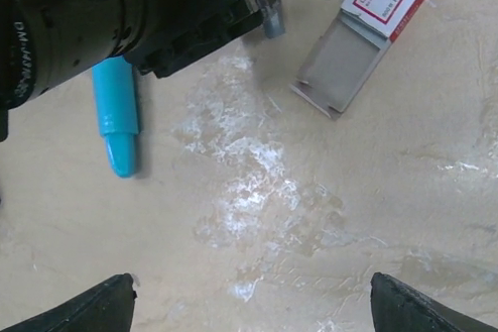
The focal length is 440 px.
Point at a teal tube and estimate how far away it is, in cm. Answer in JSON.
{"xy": [112, 71], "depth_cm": 35.2}
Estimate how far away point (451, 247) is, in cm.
26.0
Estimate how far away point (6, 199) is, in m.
0.484
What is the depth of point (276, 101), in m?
0.311
